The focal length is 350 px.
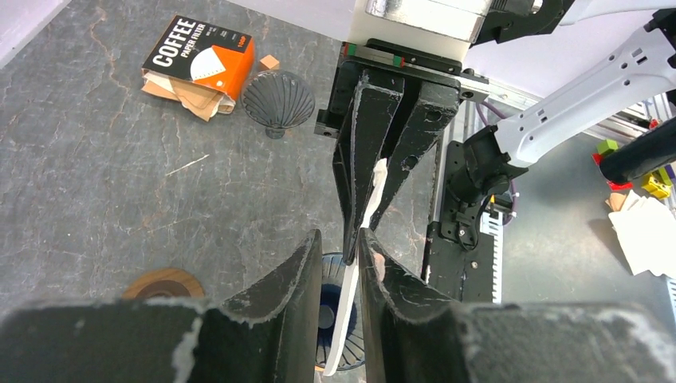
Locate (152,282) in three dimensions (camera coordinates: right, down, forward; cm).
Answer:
(-24.0, 11.3, 43.0)

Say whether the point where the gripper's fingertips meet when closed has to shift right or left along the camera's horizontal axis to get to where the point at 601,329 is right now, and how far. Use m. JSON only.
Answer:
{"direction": "right", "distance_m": 0.026}

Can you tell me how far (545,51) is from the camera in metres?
0.679

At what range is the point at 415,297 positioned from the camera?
77 millimetres

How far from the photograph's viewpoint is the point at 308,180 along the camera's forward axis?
0.556 metres

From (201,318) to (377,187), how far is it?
6.72 inches

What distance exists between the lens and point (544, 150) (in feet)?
1.473

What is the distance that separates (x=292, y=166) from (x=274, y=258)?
0.504ft

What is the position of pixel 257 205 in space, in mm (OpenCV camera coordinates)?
(-129, 19, 519)

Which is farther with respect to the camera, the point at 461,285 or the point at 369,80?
the point at 461,285

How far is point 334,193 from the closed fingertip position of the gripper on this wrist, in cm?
40.8

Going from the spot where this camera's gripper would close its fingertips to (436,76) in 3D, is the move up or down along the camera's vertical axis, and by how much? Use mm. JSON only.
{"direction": "up", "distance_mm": 75}

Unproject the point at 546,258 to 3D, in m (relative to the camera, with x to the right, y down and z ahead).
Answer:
(0.352, 0.115, 0.594)

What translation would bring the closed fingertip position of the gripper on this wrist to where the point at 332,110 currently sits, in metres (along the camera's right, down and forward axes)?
(-0.004, -0.068, 0.057)

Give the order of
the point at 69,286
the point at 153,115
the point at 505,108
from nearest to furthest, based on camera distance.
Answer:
the point at 69,286 < the point at 153,115 < the point at 505,108

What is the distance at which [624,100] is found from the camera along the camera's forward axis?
365mm

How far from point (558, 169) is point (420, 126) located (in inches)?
25.65

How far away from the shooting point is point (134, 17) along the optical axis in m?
0.616

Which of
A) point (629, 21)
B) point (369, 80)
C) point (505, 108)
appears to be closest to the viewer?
point (369, 80)

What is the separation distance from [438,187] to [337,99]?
0.442 meters

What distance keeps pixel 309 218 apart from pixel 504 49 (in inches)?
20.94

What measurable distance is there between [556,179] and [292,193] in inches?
20.64

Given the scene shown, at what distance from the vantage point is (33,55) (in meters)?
0.539

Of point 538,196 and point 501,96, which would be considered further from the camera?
point 501,96

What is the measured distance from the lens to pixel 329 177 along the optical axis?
1.863 ft

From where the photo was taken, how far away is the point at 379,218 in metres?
0.218

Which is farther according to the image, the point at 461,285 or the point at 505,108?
the point at 505,108
